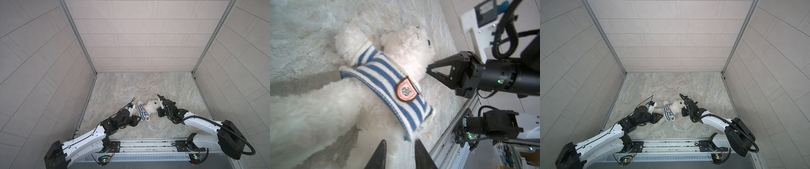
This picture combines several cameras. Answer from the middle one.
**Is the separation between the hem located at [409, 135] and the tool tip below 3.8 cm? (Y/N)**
Y.

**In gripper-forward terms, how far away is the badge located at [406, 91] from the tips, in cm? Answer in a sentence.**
The forward offset of the badge located at [406, 91] from the gripper's fingertips along the gripper's axis is 5.2 cm.

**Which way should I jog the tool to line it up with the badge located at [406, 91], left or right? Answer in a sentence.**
To center on the badge located at [406, 91], the arm must translate right.

